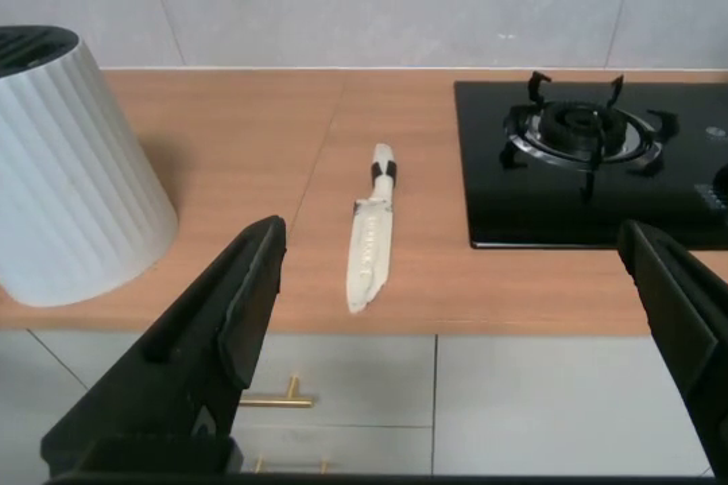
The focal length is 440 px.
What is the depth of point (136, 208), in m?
0.414
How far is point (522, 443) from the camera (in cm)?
62.4
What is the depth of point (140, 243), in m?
0.422
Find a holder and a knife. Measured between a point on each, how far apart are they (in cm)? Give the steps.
Holder: at (68, 169), depth ≈ 34.8 cm
Knife: at (371, 243), depth ≈ 43.5 cm
Offset across the image ≈ 24.0 cm
Depth offset = 43.5 − 34.8 = 8.7 cm
Straight-line distance = √(offset across the image² + depth offset²) = √(24.0² + 8.7²) = 25.5 cm
